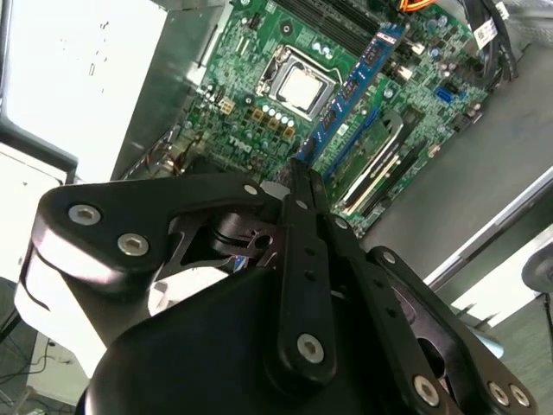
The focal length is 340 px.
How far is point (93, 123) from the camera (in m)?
0.219
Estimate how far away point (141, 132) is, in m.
0.258
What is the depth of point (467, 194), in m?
0.283
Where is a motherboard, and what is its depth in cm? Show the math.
Location: (260, 116)
Edge pixels: (207, 64), (450, 136)
Size in the image = √((450 - 207)² + (136 - 64)²) = 253 px
True size ≈ 25.4 cm
Depth = focal length · true size / size in the image = 340 · 25.4 / 253 = 34.1 cm
